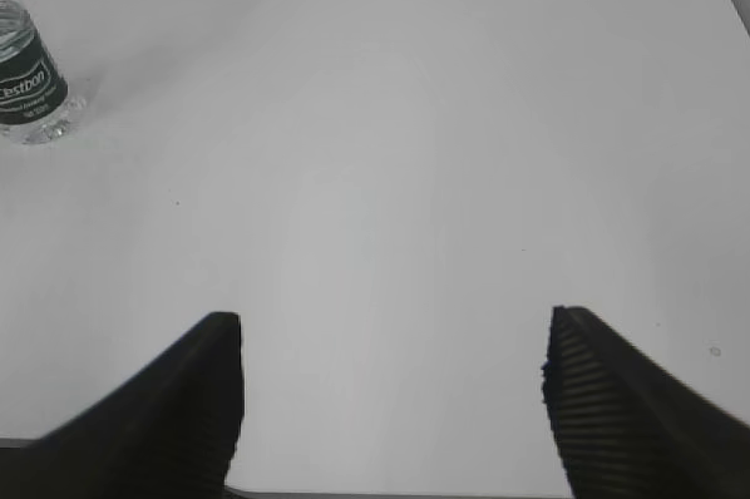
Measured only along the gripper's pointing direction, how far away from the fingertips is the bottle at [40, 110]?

approximately 34.8 cm

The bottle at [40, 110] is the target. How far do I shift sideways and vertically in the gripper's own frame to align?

25.0 cm to the left / 3.6 cm down

